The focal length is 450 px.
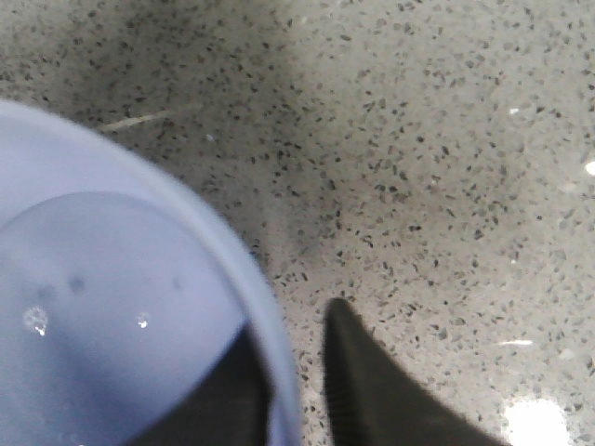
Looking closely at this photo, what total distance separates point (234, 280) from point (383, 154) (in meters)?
0.064

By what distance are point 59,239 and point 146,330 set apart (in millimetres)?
43

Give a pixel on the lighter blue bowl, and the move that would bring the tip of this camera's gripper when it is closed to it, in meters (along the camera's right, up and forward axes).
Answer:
(112, 307), offset (-0.066, -0.001, 0.042)

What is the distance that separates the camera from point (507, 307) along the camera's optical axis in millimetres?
146

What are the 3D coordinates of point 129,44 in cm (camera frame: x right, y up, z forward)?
(-6.2, 6.1, 16.6)

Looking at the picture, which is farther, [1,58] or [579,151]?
[1,58]

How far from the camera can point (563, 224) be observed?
143mm

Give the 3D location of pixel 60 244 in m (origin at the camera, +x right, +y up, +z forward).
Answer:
(-0.083, -0.011, 0.158)

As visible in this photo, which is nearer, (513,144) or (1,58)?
(513,144)

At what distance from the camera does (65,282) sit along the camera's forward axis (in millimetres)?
161

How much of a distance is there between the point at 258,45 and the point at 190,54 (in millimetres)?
25

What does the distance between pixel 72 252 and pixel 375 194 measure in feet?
0.347

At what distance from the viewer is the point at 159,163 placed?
0.164 m

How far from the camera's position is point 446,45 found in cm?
14.8

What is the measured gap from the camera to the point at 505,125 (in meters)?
0.145

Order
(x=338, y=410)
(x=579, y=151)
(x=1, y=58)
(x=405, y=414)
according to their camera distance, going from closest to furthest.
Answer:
(x=405, y=414) < (x=338, y=410) < (x=579, y=151) < (x=1, y=58)

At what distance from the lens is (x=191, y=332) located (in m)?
0.153

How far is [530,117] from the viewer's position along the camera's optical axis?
144mm
